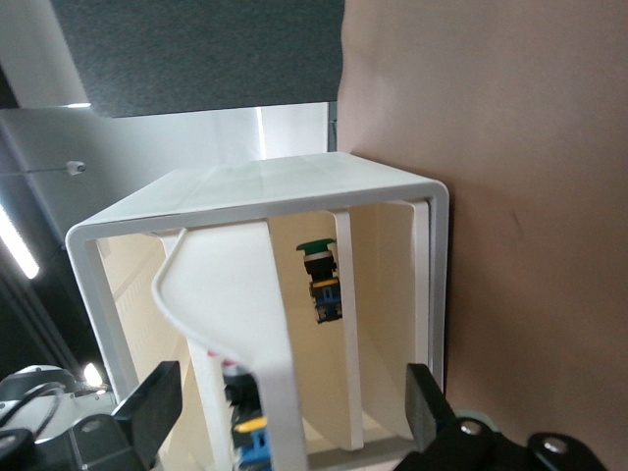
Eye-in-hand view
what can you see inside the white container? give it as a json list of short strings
["green-topped part with black, yellow and blue sections", "partly hidden red-topped part with black, yellow and blue sections", "white dividers"]
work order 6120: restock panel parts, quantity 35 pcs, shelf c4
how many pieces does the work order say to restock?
it says to restock 35 pcs.
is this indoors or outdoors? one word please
indoors
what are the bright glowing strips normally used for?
giving light
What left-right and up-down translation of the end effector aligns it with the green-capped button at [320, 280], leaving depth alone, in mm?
Right by 13mm and up by 7mm
